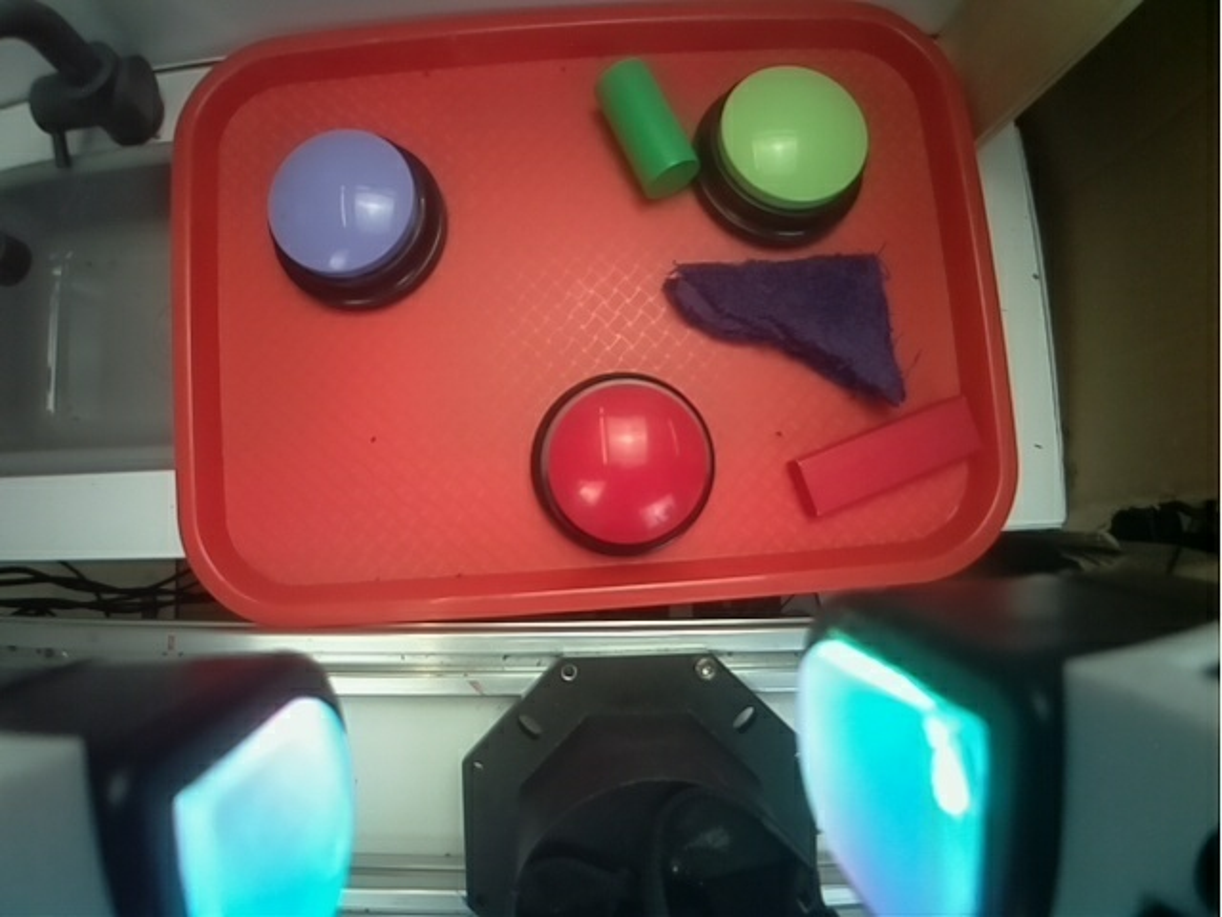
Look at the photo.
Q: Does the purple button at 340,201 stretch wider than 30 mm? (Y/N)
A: Y
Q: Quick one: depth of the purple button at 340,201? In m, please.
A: Approx. 0.285 m
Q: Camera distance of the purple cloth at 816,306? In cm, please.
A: Approx. 30.3 cm
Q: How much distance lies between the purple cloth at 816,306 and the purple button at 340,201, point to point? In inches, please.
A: Approx. 9.1 in
